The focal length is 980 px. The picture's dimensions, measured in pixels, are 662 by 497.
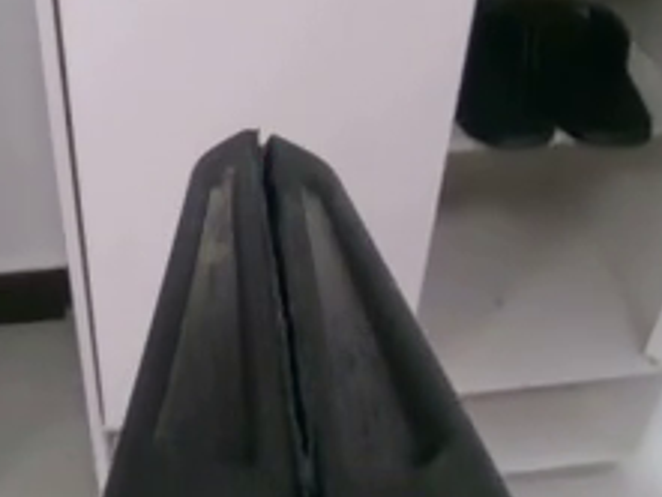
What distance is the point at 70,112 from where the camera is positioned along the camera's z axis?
22.01 inches

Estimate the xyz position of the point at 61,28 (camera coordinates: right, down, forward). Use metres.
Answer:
(-0.151, -0.123, 0.526)

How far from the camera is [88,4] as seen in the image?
1.718 feet

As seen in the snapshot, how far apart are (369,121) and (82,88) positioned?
0.600ft

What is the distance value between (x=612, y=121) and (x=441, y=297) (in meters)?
0.232

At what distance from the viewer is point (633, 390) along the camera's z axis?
0.894 meters

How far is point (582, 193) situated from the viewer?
981mm

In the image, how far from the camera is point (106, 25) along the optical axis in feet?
1.753

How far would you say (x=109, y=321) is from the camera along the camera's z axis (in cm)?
67.6

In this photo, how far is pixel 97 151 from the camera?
585 mm

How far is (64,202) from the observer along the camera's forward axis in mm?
583

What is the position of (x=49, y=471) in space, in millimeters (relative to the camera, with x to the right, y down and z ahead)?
(-260, 205, 878)

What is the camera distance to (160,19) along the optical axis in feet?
1.779

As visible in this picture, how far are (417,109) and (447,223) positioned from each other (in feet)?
1.140

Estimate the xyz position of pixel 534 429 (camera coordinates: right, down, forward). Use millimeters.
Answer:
(176, 160, 915)
